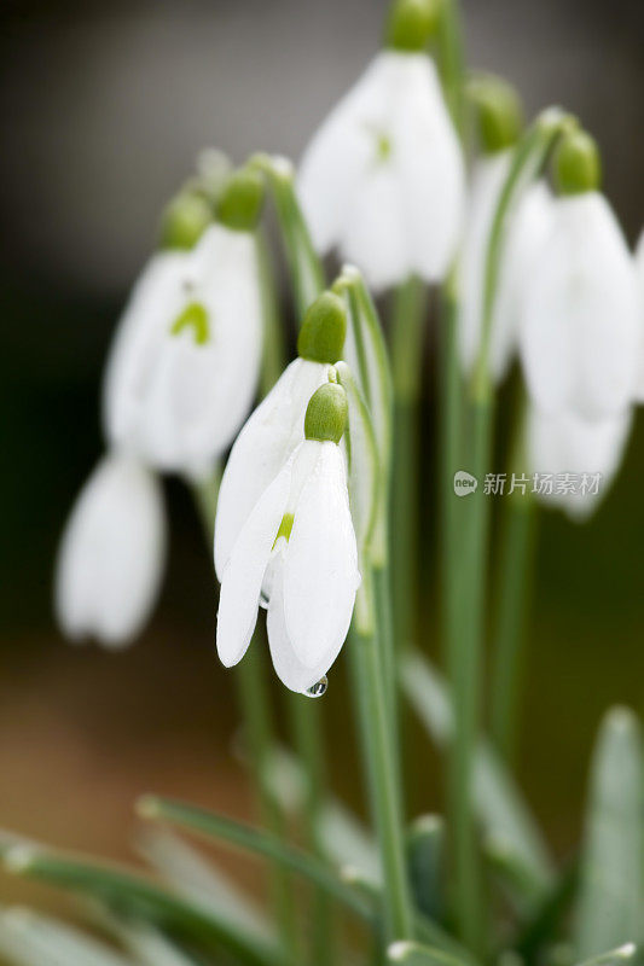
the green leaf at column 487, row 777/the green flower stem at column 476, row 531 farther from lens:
The green leaf.
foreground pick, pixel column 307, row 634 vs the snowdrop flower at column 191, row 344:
Pixel column 307, row 634.
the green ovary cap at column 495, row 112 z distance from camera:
16.6cm.
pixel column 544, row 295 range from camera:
14.8cm.
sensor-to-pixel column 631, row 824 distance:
17.3cm.
